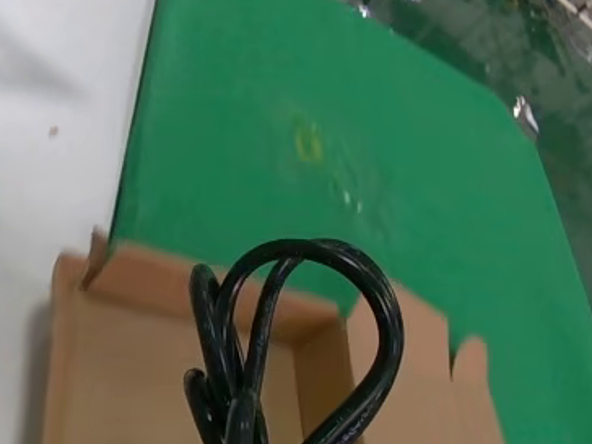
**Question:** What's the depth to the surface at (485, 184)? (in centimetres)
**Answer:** 82.4

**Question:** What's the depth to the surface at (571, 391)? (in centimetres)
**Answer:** 69.4

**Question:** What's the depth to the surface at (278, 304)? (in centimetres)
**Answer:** 43.5

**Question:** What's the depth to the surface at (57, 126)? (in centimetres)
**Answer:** 46.2

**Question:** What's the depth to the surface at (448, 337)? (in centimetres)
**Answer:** 61.8

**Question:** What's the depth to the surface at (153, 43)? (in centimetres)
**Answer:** 57.5

